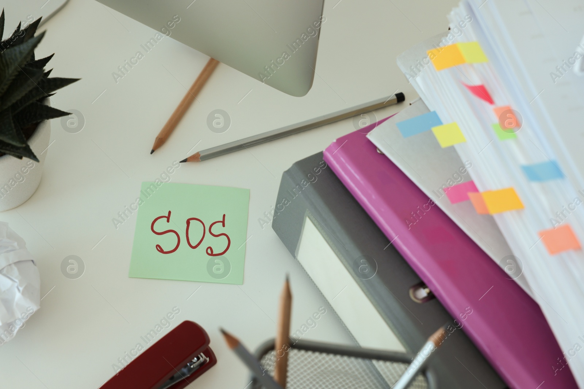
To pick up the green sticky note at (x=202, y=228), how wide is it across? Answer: roughly 7.6 centimetres
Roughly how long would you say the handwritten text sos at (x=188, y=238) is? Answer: roughly 5.5 centimetres
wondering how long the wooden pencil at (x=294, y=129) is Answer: roughly 17.3 centimetres
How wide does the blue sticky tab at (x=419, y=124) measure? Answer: roughly 1.0 centimetres
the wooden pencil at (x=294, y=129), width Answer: roughly 0.6 centimetres
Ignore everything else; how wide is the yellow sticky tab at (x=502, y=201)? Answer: roughly 1.3 centimetres
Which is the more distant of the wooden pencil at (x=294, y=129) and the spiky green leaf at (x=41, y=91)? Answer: the wooden pencil
